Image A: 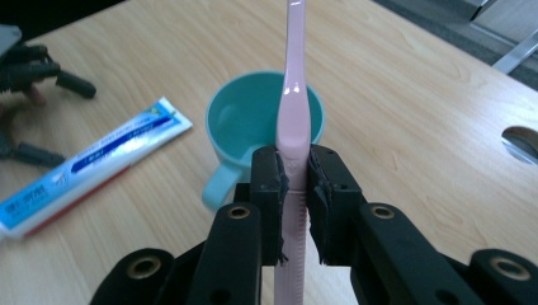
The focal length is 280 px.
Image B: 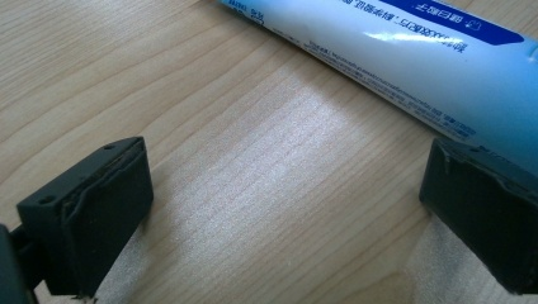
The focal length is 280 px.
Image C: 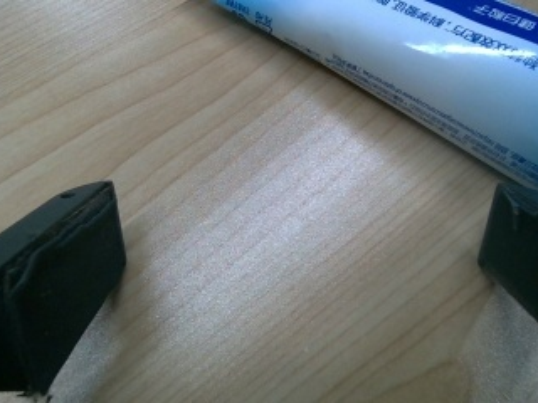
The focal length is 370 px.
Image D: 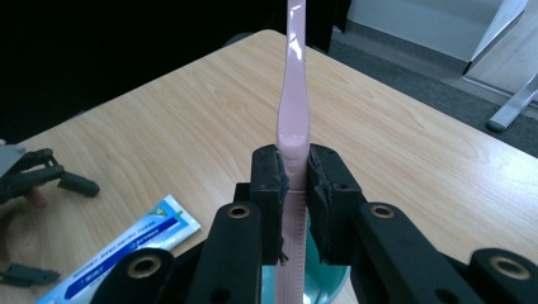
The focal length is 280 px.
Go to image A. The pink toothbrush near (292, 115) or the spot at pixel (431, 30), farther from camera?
The spot at pixel (431, 30).
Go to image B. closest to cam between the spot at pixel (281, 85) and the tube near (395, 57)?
The tube near (395, 57).
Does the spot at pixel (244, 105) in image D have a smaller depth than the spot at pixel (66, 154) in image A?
No.
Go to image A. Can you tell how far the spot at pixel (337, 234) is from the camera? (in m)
0.077 meters.
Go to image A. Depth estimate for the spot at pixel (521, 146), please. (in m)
0.304 meters.
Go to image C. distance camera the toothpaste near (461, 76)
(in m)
0.091 meters.
